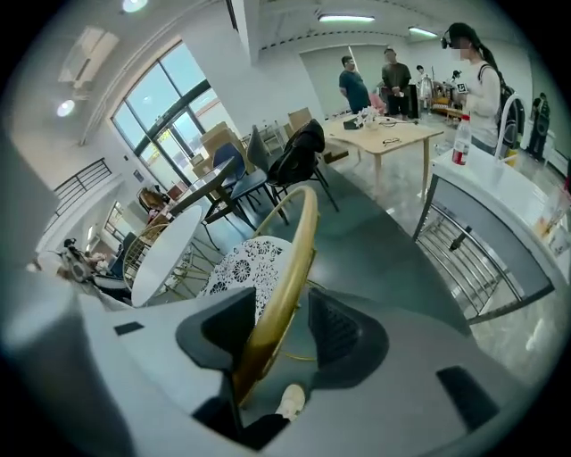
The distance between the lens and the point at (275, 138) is 128 in.
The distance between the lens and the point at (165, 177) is 153 in.
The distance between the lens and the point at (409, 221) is 39 in.
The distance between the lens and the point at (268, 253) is 17 in.
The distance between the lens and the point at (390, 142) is 26 in.
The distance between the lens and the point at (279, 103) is 119 in.
